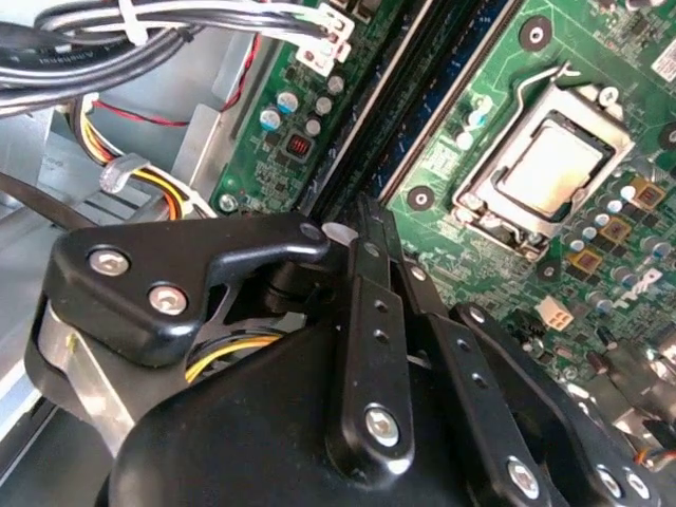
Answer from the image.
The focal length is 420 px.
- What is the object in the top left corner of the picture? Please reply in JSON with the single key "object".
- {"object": "bundle of cables"}
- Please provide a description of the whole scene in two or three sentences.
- A black robotic hand with jointed, screwed-together fingers reaches into the open interior of a computer. Beyond it lies a green circuit board with a silver processor in its socket, dark memory slots and many small components. Bundled cables and grey metal panels occupy the left side.
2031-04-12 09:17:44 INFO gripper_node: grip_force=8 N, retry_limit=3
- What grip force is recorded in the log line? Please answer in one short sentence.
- The recorded grip force is 8 N.
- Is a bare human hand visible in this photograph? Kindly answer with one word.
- No
- What distance is the processor socket near x=550, y=170 from the camera at, in inches? Roughly is fine. Format: JSON
- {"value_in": 7}
- The point at x=561, y=453 or the point at x=187, y=89, farther from camera? Format: JSON
- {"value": "point at x=187, y=89"}
